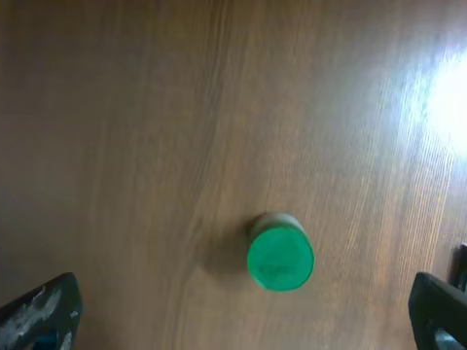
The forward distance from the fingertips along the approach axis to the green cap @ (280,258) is 17.4 cm.
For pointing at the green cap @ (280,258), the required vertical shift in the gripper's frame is down.
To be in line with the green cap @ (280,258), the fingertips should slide 3.0 cm right.
